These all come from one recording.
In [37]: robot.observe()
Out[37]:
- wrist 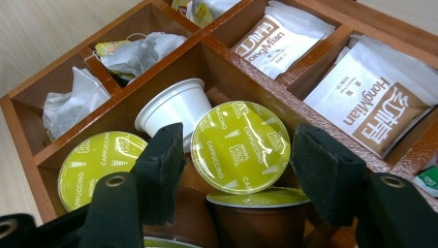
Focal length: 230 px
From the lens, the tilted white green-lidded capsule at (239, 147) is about 11.9 cm away.
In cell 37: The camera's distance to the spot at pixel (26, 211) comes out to 16.7 cm.
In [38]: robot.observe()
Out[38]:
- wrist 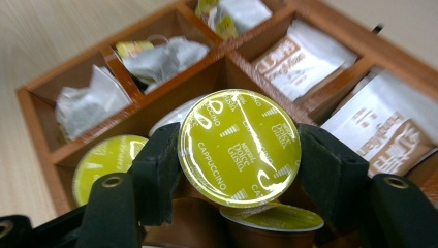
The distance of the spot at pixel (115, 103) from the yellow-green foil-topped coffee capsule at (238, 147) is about 10.1 cm.
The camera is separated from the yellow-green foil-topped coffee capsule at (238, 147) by 8.4 cm.
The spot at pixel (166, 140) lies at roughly 8.0 cm from the camera.
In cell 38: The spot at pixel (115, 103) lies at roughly 14.8 cm from the camera.
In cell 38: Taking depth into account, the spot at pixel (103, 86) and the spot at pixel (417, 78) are 19.1 cm apart.
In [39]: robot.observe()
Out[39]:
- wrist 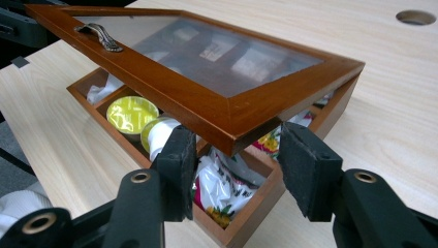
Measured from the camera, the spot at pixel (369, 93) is 26.0 cm away.
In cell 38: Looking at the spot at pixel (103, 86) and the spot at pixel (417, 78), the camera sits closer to the spot at pixel (417, 78).
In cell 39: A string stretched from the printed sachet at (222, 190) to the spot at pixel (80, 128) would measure 22.6 cm.
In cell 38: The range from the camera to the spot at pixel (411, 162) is 11.6 cm.
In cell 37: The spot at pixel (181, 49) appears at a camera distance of 14.0 cm.
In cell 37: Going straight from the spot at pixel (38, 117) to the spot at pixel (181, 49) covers 11.6 cm.
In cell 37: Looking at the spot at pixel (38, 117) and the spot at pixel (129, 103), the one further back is the spot at pixel (38, 117).
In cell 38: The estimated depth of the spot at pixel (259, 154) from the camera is 8.4 cm.
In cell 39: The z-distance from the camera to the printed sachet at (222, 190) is 17.0 cm.
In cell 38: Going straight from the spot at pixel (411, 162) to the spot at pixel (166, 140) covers 12.5 cm.
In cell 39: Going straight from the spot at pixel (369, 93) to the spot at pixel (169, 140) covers 26.8 cm.
